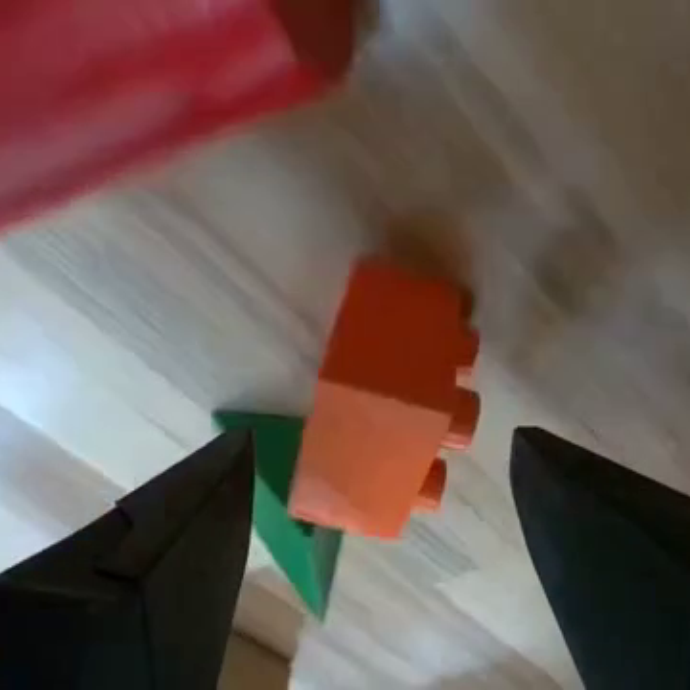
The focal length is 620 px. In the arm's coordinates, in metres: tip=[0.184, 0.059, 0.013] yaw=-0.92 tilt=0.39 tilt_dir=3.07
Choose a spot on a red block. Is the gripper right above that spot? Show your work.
Red block: pixel (31, 94)
Going straight down, the gripper lands at: (381, 459)
Gap right in the image ≈ -0.042 m
Gap up in the image ≈ 0.062 m
Image right, in the arm's axes = (cos(yaw), sin(yaw)) = (cos(-0.92), sin(-0.92)) = (0.606, -0.796)
Image up, in the arm's axes = (-sin(yaw), cos(yaw)) = (0.796, 0.606)
Move = gap right × image right + gap up × image up = -0.042 × (0.606, -0.796) + 0.062 × (0.796, 0.606) = (0.024, 0.071) m
Target = tip + move = (0.184, 0.059) + (0.024, 0.071) = (0.208, 0.130) m
Length of the move = √(0.024² + 0.071²) = 0.075 m
Lined up (within 0.02 m)? 0.075 ≥ 0.02, so no
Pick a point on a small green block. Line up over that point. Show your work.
Small green block: pixel (303, 545)
Going straight down, the gripper lands at: (381, 459)
Gap right in the image ≈ -0.013 m
Gap up in the image ≈ -0.023 m
Image right, in the arm's axes = (cos(yaw), sin(yaw)) = (cos(-0.92), sin(-0.92)) = (0.606, -0.796)
Image up, in the arm's axes = (-sin(yaw), cos(yaw)) = (0.796, 0.606)
Move = gap right × image right + gap up × image up = -0.013 × (0.606, -0.796) + (-0.023) × (0.796, 0.606) = (-0.026, -0.004) m
Target = tip + move = (0.184, 0.059) + (-0.026, -0.004) = (0.158, 0.055) m
Length of the move = √((-0.026)² + (-0.004)²) = 0.026 m
Lined up already (within 0.02 m)? 0.026 ≥ 0.02, so no
